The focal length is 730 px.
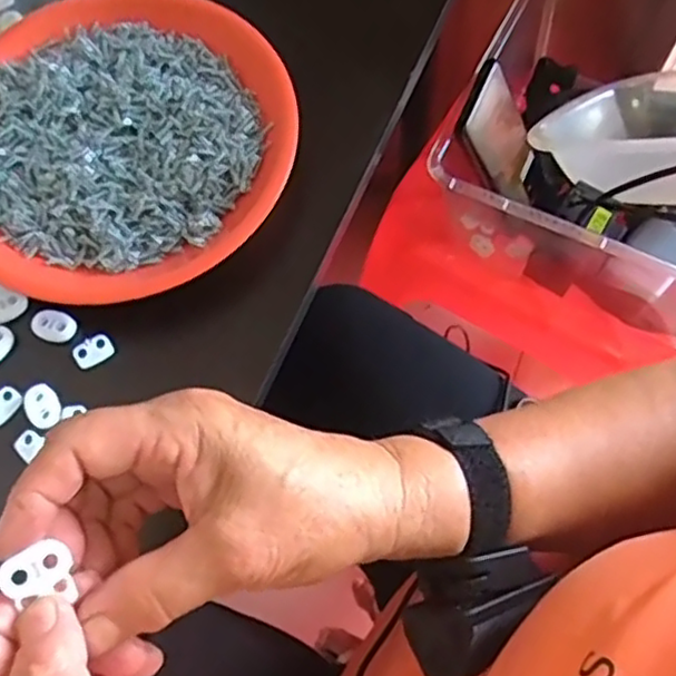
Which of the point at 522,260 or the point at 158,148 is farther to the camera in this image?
the point at 522,260

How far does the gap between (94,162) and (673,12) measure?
57.2 centimetres

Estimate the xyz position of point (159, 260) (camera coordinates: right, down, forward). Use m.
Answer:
(-0.093, -0.041, 0.381)

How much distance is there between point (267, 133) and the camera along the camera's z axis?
392mm

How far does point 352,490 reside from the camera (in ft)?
0.847

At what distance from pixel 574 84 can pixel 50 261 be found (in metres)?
0.594

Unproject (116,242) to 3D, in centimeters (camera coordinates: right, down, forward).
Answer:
(-11.6, -5.0, 38.1)

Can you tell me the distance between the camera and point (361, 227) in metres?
1.095

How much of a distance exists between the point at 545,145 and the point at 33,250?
0.434 meters

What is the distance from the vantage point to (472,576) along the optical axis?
0.911 ft

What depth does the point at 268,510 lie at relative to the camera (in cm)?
24.2

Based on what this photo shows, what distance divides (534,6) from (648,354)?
1.166 feet

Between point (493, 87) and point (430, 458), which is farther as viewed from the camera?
point (493, 87)

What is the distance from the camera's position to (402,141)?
959 mm

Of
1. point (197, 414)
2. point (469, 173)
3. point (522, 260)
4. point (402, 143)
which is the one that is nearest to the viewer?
point (197, 414)

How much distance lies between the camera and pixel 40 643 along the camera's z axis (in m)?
0.219

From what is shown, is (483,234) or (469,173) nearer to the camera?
(469,173)

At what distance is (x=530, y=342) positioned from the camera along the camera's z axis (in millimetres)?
694

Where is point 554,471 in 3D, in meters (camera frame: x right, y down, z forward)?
(0.089, 0.055, 0.300)

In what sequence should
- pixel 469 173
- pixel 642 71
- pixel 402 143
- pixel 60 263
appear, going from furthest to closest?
pixel 402 143
pixel 642 71
pixel 469 173
pixel 60 263

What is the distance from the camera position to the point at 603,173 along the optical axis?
60.3 cm

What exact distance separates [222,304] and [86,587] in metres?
0.209

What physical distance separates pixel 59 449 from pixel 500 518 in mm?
167
